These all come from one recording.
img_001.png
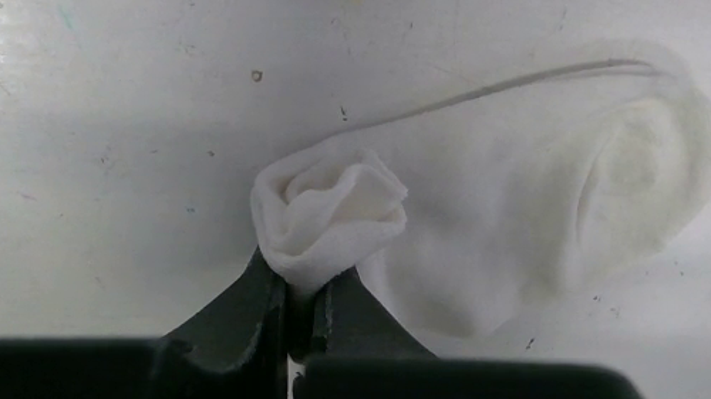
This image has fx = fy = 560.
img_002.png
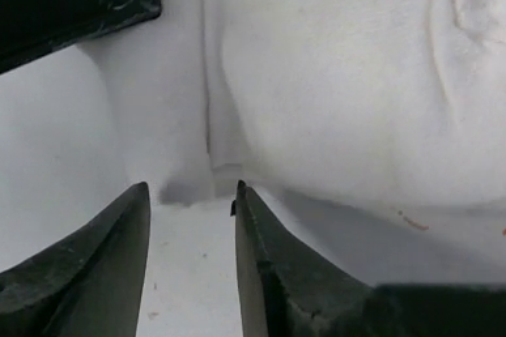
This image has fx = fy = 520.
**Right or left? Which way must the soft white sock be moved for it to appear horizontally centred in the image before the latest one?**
left

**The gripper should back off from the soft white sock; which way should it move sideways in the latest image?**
right

